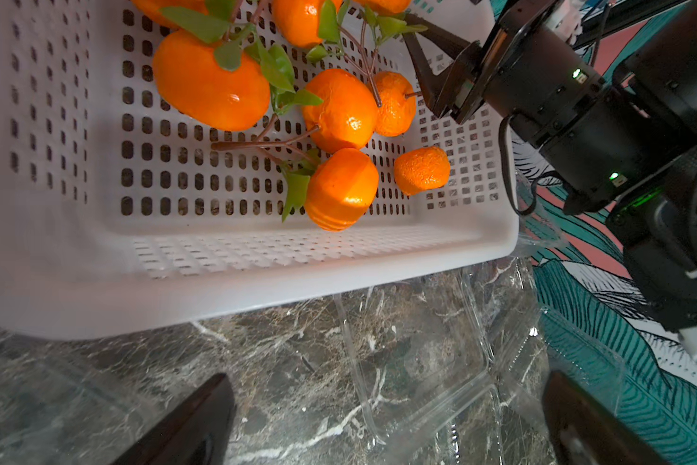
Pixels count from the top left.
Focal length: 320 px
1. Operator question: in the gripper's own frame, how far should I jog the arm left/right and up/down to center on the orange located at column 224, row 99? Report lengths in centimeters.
Aligning the claw with the orange located at column 224, row 99 in the end effector's frame takes 9.0 centimeters to the left and 5.8 centimeters up.
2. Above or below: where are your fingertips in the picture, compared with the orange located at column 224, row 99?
The fingertips appear below the orange located at column 224, row 99 in the picture.
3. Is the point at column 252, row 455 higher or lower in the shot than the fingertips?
In the shot, the point at column 252, row 455 appears lower than the fingertips.
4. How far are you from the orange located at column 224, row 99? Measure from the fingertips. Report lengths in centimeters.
Looks like 16.4 centimeters.
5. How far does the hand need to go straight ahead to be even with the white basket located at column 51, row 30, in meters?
About 0.089 meters.
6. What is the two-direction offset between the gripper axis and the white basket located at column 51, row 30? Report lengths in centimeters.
Shift 14.1 centimeters to the left and 9.0 centimeters up.
